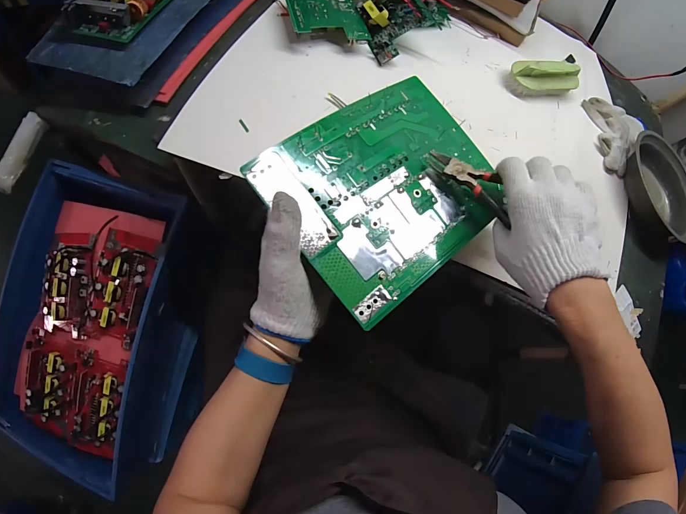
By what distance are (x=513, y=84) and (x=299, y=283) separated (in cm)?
40.8

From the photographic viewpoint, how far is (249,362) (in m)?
0.299

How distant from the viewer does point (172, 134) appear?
357 millimetres

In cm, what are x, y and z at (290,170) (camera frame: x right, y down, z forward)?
(-4.4, -7.2, 29.6)

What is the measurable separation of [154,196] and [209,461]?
44.7 centimetres

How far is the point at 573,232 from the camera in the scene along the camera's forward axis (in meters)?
0.234

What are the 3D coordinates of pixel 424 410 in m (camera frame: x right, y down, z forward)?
(0.108, 0.206, 0.450)

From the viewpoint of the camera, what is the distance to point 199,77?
0.375 metres

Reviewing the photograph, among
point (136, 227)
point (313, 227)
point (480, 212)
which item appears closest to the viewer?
point (313, 227)

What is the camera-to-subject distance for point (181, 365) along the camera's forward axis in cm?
72.8

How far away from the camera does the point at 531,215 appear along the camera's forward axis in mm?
245

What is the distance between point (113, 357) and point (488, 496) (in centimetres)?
62.0

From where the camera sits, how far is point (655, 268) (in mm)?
415

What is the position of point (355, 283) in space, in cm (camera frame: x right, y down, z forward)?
(1.0, 2.1, 28.7)

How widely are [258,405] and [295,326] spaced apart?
79 mm

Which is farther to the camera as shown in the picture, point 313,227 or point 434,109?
point 434,109

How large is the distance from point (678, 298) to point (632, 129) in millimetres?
1057

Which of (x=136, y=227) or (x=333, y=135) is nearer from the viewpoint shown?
(x=333, y=135)

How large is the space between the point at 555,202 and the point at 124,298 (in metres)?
0.648

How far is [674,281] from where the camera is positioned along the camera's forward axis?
96.9 cm

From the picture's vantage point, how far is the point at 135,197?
0.547 metres

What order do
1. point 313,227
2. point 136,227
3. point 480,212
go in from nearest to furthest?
point 313,227 → point 480,212 → point 136,227
